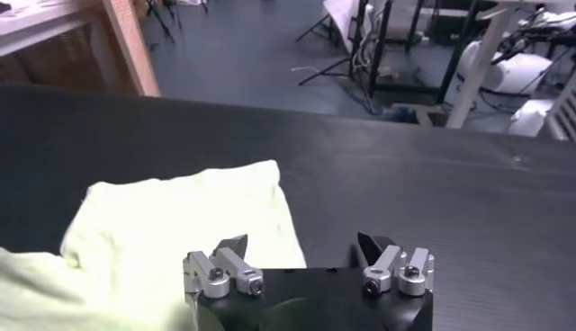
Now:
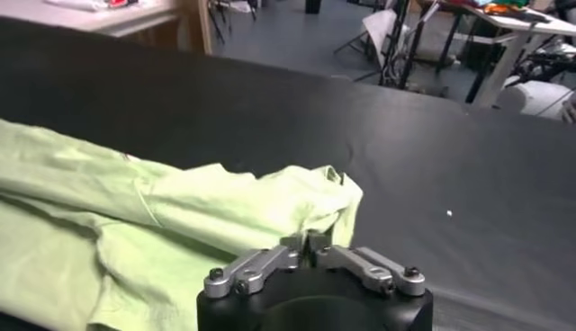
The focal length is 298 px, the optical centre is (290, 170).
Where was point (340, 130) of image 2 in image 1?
[313, 247]
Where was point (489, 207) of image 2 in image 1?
out of view
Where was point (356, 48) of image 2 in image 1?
[320, 33]
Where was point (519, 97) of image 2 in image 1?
[498, 72]
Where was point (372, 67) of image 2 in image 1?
[339, 51]
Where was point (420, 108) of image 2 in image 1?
[440, 159]
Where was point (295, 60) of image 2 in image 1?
[255, 54]
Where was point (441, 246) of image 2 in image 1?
out of view
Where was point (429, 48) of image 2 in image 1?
[396, 26]
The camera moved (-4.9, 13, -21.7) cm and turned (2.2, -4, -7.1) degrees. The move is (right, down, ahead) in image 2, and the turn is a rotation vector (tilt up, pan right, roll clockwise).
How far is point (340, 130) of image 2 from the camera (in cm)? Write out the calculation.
Same point in image 1: (313, 247)
Lens distortion: small
Without the rotation = (313, 247) rotated by (-2.2, 4, 7.1) degrees = (324, 263)
Disparity in y = 263 − 130 = 133 px
Pixels from centre = 263 − 170 = 93 px
Depth = (focal length × move down − pixels from centre × move ahead) ÷ disparity = (298 × 13 − 93 × (-21.7)) ÷ 133 = (3874 − (-2018.1)) ÷ 133 = 5892.1 ÷ 133 = 44.3 cm
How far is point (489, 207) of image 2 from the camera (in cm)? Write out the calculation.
Same point in image 1: out of view, so can't triangulate
Estimated depth ≈ 33.6 cm
